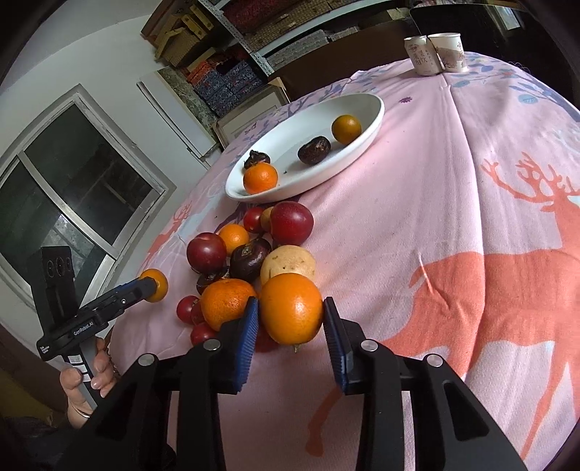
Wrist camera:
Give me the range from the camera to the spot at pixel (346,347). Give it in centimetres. About 7.6 centimetres.
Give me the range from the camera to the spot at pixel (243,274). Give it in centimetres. About 19.7 centimetres.
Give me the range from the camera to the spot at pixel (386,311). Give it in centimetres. About 11.5 centimetres.
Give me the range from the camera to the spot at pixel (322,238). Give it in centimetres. About 18.8 centimetres.
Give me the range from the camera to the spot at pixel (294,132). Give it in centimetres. About 37.2 centimetres.
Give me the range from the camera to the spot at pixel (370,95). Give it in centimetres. About 25.0 centimetres.
